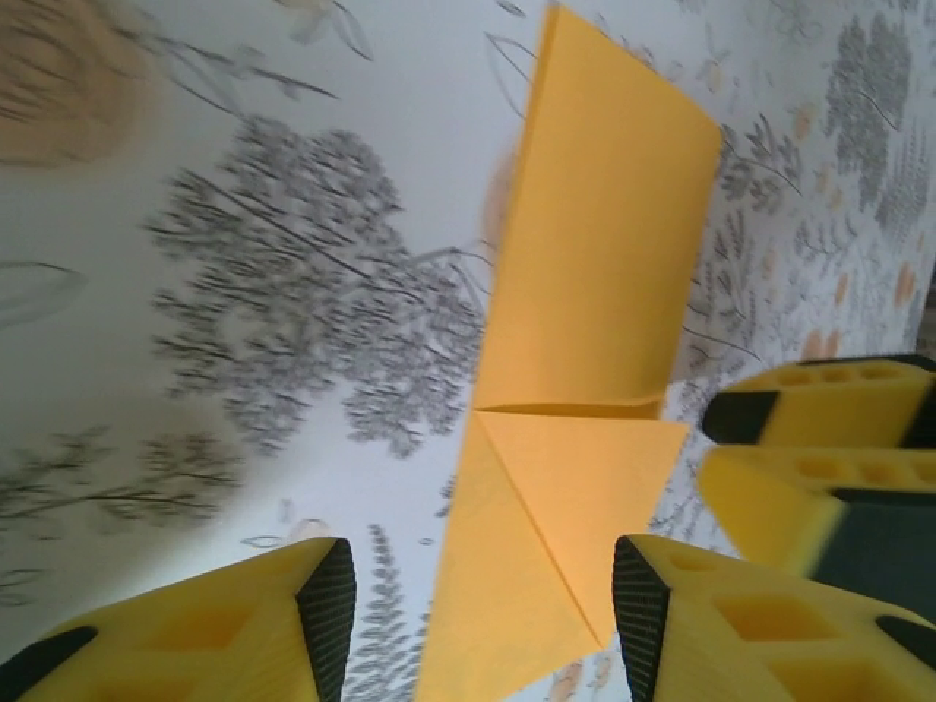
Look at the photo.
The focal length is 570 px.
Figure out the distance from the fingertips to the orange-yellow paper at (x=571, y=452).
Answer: The fingertips are 8.6 cm from the orange-yellow paper at (x=571, y=452).
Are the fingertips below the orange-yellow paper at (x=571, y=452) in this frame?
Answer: Yes.
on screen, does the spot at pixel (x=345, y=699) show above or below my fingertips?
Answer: In the photo, the spot at pixel (x=345, y=699) is below the fingertips.
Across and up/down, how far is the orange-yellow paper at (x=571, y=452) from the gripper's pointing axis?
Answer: The in-plane displacement from the gripper axis to the orange-yellow paper at (x=571, y=452) amounts to 2.8 cm right and 3.2 cm down.
